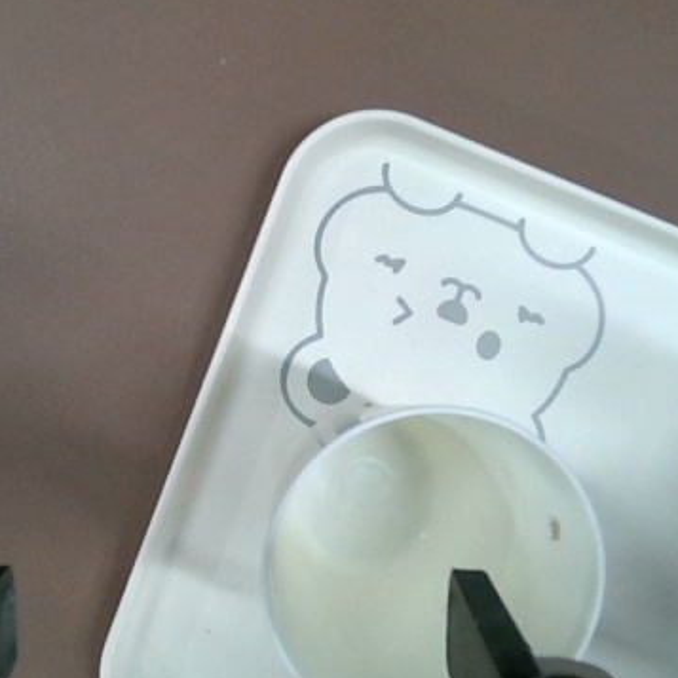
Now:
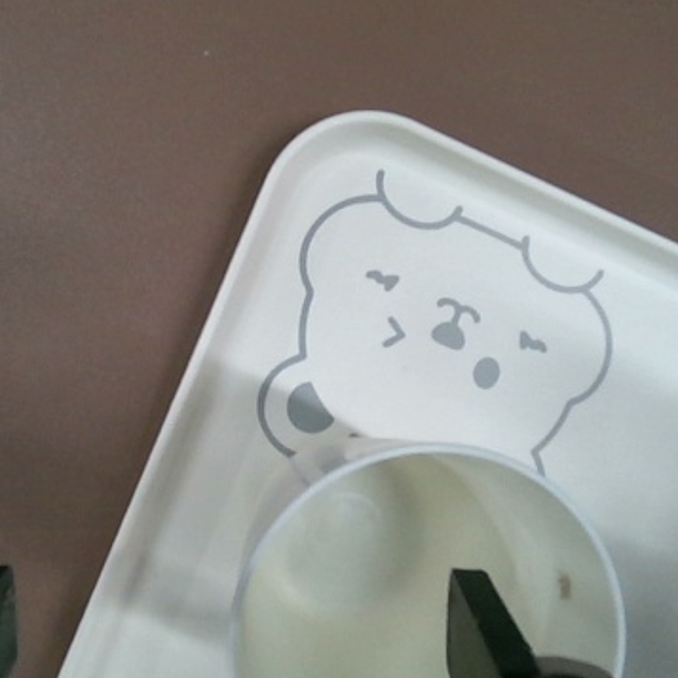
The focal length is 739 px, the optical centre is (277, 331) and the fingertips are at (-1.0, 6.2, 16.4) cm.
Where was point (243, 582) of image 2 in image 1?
[271, 539]
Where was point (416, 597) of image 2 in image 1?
[428, 549]
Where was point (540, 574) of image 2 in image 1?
[535, 520]
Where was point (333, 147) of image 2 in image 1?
[342, 143]
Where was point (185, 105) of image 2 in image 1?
[205, 110]
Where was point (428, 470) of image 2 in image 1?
[435, 432]
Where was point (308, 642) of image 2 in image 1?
[333, 590]
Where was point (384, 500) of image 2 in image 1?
[397, 462]
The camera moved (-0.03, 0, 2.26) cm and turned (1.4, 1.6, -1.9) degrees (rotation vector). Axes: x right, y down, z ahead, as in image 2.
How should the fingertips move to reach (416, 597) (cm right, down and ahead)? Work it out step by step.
Same point in image 1: (428, 549)
Lens distortion: small
With the camera's turn undone = (428, 549) rotated by (-1.4, -1.6, 1.9) degrees = (400, 572)
Parallax in y = 572 − 597 = -25 px
Pixels from centre = 572 − 331 = 241 px
Depth = (focal length × move down − pixels from centre × move ahead) ÷ parallax = (739 × 0 − 241 × 2.26) ÷ (-25) = (0 − 544.66) ÷ (-25) = -544.66 ÷ (-25) = 21.8 cm
Right of the camera = (x − centre x) × depth ÷ focal length = (416 − 277) × 21.8 ÷ 739 = 4.1 cm
Down from the camera = (y − centre y) × depth ÷ focal length = (597 − 331) × 21.8 ÷ 739 = 7.8 cm
Offset = (right, down, depth) − fingertips = (4.1, 7.8, 21.8) − (-1.0, 6.2, 16.4) = (5.1, 1.6, 5.4) cm
Between the fingers? no
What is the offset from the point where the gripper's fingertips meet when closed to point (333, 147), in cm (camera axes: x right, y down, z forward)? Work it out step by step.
Same point in image 1: (342, 143)
Lens distortion: small
With the camera's turn undone = (342, 143) rotated by (-1.4, -1.6, 1.9) degrees = (327, 164)
Parallax in y = 164 − 147 = 17 px
Pixels from centre = 164 − 331 = -167 px
Depth = (focal length × move down − pixels from centre × move ahead) ÷ parallax = (739 × 0 − (-167) × 2.26) ÷ 17 = (0 − (-377.42)) ÷ 17 = 377.42 ÷ 17 = 22.2 cm
Right of the camera = (x − centre x) × depth ÷ focal length = (333 − 277) × 22.2 ÷ 739 = 1.7 cm
Down from the camera = (y − centre y) × depth ÷ focal length = (147 − 331) × 22.2 ÷ 739 = -5.5 cm
Offset = (right, down, depth) − fingertips = (1.7, -5.5, 22.2) − (-1.0, 6.2, 16.4) = (2.7, -11.7, 5.8) cm
Between the fingers? no
